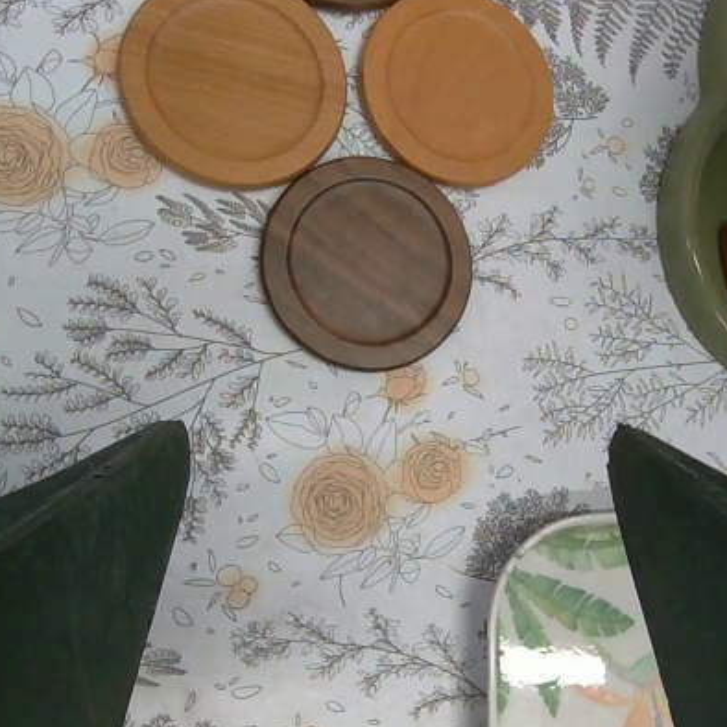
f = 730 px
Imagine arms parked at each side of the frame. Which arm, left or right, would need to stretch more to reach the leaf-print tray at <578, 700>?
left

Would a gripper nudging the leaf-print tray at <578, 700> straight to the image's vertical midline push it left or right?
left

